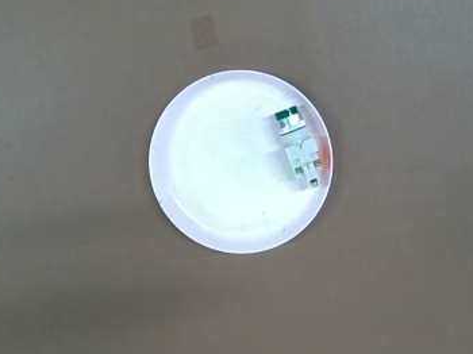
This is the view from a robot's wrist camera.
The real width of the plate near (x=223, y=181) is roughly 18.7 centimeters.
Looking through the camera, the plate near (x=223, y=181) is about 54.7 centimeters away.
